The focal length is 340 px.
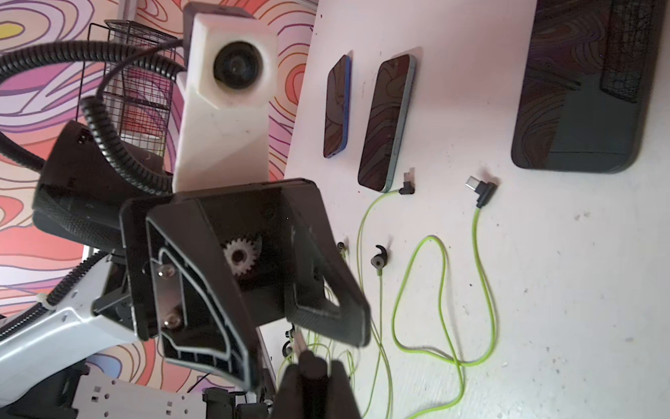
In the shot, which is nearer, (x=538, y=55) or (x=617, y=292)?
(x=617, y=292)

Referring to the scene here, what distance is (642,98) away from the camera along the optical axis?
0.189 m

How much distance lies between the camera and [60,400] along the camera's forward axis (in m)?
0.374

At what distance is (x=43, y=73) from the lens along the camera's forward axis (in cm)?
60.2

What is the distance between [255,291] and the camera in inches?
6.97

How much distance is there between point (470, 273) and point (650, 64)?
165 mm

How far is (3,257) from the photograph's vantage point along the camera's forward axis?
2.103 ft

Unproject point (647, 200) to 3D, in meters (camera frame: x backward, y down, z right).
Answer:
(-0.186, -0.005, 0.163)

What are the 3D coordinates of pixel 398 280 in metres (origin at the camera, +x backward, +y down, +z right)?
(-0.362, 0.067, 0.064)

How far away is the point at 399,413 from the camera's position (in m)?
0.335

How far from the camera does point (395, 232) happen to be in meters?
0.377

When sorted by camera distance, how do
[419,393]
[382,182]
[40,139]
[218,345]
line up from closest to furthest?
1. [218,345]
2. [419,393]
3. [382,182]
4. [40,139]

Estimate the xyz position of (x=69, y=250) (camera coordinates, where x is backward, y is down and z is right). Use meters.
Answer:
(-0.684, 0.078, -0.552)

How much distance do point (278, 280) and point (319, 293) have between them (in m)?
0.029

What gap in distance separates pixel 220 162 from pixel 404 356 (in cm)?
26.0

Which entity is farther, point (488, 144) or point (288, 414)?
point (488, 144)

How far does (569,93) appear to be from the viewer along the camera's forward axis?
22.1 centimetres

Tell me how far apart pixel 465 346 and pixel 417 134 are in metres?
0.195

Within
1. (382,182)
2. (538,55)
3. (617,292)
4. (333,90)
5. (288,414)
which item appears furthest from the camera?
(333,90)

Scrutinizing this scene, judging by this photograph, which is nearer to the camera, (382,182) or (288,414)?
(288,414)

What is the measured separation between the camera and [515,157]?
0.250 meters

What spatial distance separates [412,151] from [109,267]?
30.7 centimetres

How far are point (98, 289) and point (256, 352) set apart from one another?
0.782 feet
